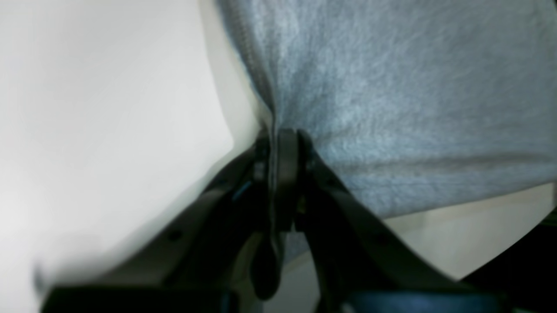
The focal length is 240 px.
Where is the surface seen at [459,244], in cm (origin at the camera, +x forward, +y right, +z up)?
(18.0, 13.5, -6.6)

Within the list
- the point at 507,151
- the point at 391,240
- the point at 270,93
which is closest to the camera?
the point at 391,240

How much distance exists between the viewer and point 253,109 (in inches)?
4.98

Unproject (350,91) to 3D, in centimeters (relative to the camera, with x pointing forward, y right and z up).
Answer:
(14.3, 4.1, 4.1)

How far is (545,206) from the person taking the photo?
242 mm

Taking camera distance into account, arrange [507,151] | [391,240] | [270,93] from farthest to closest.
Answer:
[507,151] > [270,93] > [391,240]

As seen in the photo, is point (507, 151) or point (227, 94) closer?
point (227, 94)

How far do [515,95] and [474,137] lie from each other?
56 mm

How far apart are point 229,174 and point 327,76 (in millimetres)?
85

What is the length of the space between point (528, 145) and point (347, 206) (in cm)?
20.2

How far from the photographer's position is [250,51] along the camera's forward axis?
0.391 ft

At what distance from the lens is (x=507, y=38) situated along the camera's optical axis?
0.590 ft

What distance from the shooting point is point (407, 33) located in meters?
0.155

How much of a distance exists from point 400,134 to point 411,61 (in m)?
0.051

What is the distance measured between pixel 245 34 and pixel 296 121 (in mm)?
51

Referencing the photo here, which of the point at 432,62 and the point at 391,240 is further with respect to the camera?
the point at 432,62

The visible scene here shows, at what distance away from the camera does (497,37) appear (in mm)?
177

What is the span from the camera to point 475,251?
0.622ft

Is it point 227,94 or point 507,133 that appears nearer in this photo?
point 227,94

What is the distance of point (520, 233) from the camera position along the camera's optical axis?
221 mm

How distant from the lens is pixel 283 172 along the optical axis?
9.5 centimetres

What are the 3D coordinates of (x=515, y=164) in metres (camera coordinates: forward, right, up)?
(0.179, 0.179, -0.004)
